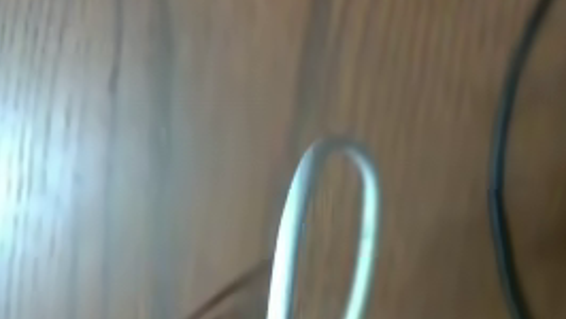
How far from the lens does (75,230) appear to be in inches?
11.17

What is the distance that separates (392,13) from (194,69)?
0.084 meters

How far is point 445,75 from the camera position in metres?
0.285

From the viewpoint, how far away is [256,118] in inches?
11.17

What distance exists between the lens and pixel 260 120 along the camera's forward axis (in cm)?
28.4

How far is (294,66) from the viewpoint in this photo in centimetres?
28.3

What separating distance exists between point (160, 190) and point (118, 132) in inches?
1.15

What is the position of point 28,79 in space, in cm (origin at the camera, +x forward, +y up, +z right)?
(28.0, 3.2, -10.4)

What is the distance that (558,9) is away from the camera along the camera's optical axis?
0.937ft

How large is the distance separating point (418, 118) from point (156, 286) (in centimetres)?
12.9

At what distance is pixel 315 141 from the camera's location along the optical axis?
0.935 feet

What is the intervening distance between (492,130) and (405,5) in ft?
0.207

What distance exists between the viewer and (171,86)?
28.2 cm

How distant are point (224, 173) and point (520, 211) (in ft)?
0.407

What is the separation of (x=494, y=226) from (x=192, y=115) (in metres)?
0.133

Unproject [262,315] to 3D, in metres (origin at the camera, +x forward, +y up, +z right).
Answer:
(0.288, -0.065, -0.008)

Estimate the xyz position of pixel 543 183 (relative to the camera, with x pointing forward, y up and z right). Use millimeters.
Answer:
(289, -10, 109)

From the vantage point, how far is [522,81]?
0.940ft
